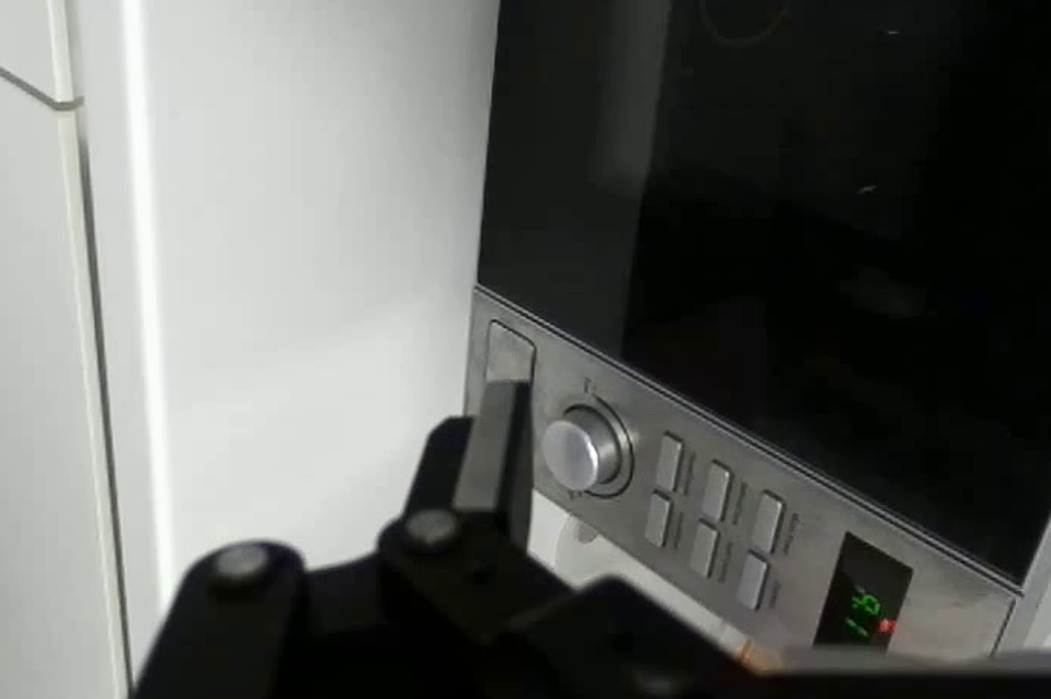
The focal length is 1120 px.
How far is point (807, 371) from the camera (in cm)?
34.5
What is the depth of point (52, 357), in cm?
40.6
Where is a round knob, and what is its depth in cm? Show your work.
Position in the image: (582, 454)
Opposite edges: (564, 412), (599, 482)
Size in the image = √((599 − 564)² + (482 − 412)²) = 78 px
Actual size ≈ 2.9 cm
Depth = focal length × actual size ÷ size in the image = 1120 × 2.9 ÷ 78 = 41.6 cm
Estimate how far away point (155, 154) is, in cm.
33.1
